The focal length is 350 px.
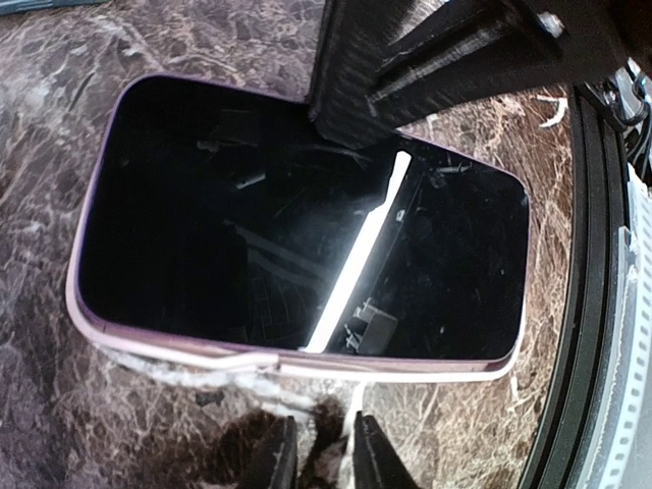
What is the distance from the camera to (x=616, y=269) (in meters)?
0.16

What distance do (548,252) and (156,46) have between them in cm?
19.3

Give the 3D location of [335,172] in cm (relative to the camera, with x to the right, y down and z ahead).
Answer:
(0.6, -2.3, 10.7)

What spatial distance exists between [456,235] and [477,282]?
18 mm

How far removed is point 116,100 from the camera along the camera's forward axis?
0.327 ft

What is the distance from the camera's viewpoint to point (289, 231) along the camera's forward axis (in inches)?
3.92

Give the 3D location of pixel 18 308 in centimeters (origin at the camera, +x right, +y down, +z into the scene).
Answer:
(-9.1, 1.9, 7.8)

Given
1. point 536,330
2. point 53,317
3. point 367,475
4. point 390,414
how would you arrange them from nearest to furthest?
point 367,475 → point 53,317 → point 390,414 → point 536,330

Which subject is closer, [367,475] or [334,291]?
[367,475]

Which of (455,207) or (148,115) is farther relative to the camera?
(455,207)

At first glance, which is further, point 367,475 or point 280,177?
point 280,177

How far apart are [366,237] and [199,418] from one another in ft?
0.24

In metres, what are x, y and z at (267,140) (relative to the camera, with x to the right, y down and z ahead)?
(-0.015, -0.032, 0.103)

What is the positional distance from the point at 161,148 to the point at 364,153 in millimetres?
64

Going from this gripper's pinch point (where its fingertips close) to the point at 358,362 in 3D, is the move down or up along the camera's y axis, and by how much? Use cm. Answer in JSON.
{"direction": "up", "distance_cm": 2.0}

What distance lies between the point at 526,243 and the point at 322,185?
9.1cm

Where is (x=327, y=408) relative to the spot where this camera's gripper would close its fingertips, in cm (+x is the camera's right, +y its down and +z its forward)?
(0.1, -0.4, 0.8)

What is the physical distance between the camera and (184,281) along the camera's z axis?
0.291 feet

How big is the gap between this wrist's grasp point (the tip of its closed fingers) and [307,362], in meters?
0.02

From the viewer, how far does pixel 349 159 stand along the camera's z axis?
10.9cm

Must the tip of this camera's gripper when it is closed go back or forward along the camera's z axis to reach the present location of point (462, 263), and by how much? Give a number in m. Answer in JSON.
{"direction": "forward", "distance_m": 0.022}

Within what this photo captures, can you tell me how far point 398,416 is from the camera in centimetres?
10.7

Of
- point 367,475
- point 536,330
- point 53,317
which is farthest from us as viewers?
point 536,330

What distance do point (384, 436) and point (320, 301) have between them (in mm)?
41

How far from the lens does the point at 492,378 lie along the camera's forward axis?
0.12m

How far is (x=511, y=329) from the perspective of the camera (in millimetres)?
115

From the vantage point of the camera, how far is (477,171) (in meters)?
0.13
